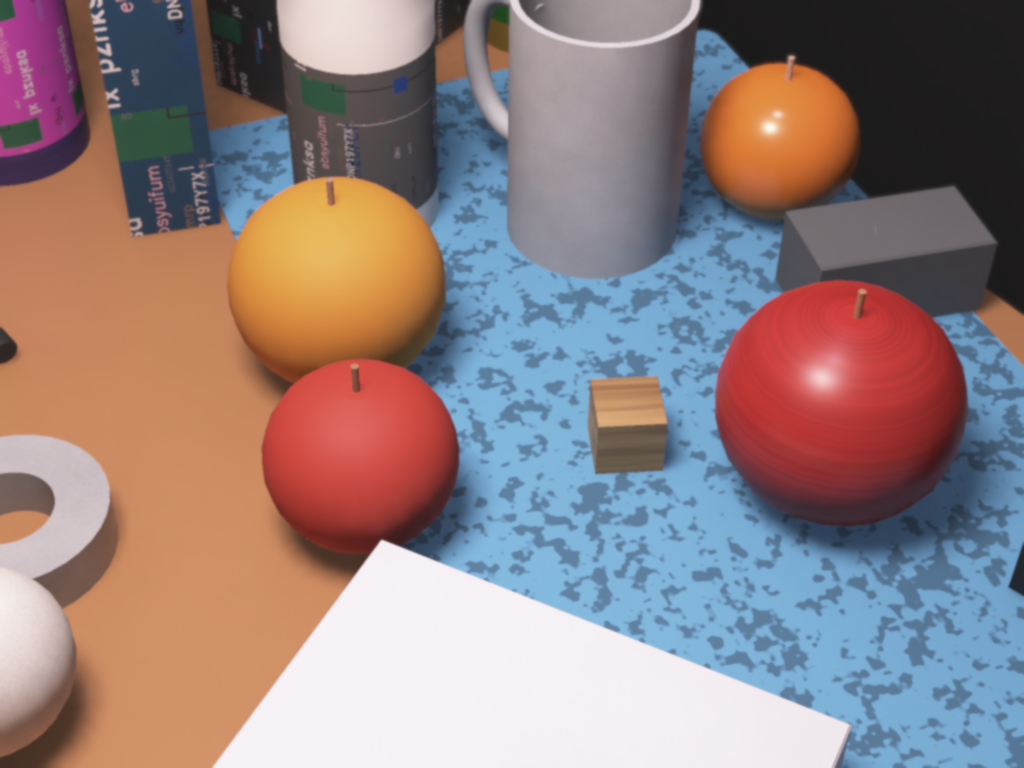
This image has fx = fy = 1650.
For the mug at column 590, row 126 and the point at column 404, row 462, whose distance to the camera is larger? Probably the mug at column 590, row 126.
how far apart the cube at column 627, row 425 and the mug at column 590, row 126 Roughly 118 mm in a straight line.
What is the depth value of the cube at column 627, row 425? It's about 563 mm away.
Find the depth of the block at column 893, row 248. 617 mm, roughly.
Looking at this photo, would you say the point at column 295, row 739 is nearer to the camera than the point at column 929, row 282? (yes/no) yes
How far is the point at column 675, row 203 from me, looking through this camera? About 656 mm.
